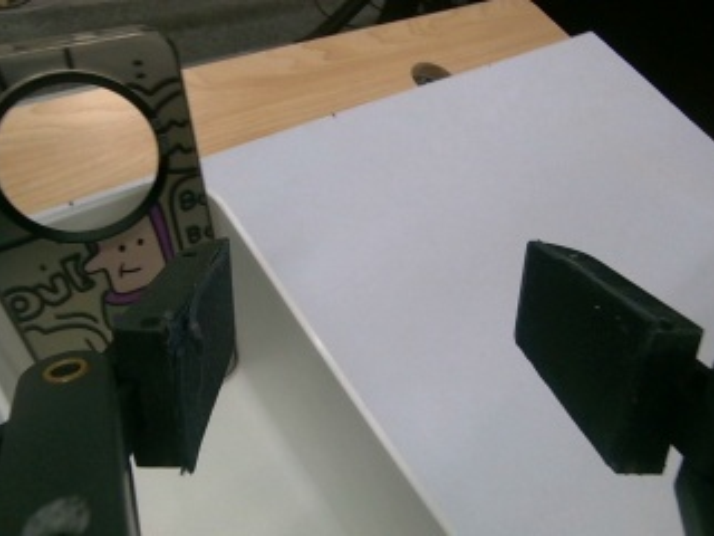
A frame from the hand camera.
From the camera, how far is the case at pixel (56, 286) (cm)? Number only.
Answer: 16
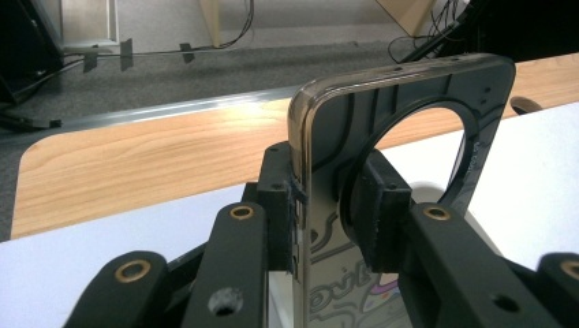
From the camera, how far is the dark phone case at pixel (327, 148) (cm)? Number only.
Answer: 7
